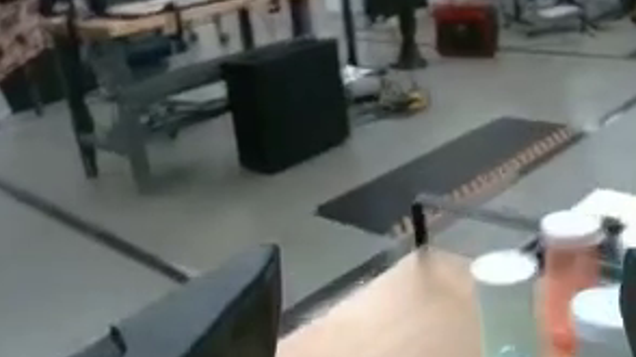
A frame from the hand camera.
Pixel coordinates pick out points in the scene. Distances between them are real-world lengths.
The distance separating pixel (59, 167) and pixel (433, 347) is roughly 386 cm.
From the viewpoint of this photo, pixel (394, 126) is 373 cm away.
Pixel (433, 347) has a depth from the camera of 34 cm.
Looking through the camera, pixel (323, 345) is about 35 cm away.
Seen from the camera, pixel (59, 167) lies at a depth of 392 cm.
Of pixel (552, 46) and pixel (518, 291), the one farther from the camera is pixel (552, 46).
